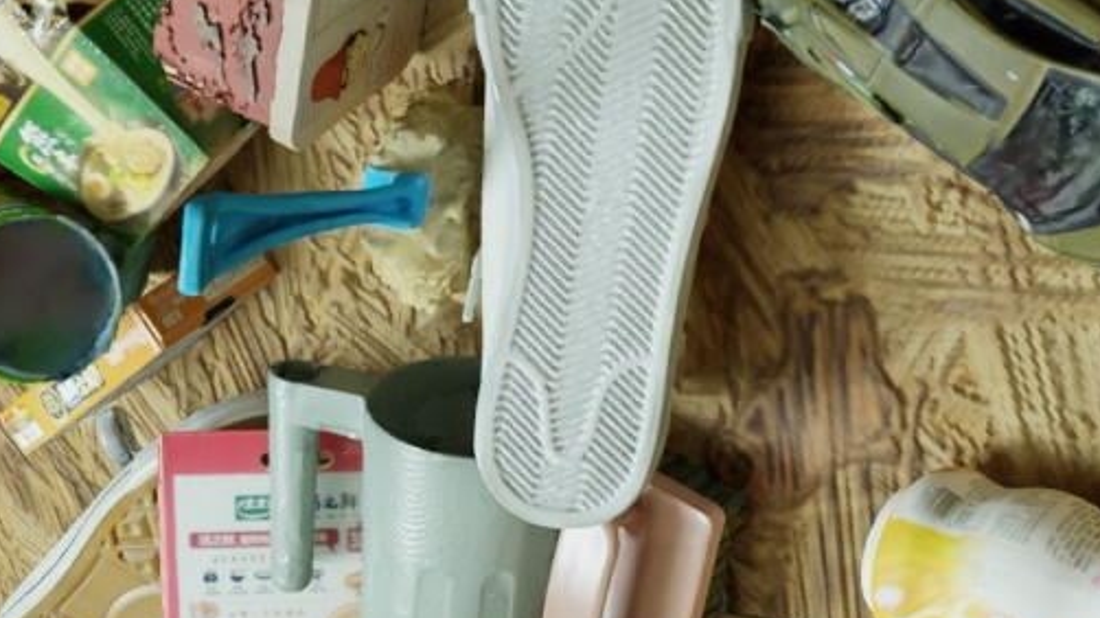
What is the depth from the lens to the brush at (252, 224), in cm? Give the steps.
Edges: (182, 209), (476, 209)
True span across the line of sight: about 9.5 cm
Span in pixels = 476 - 182 = 294 px
Focal length: about 2010 px
Distance from the camera = focal length * true span / span in pixels = 2010 * 9.5 / 294 = 64.9 cm
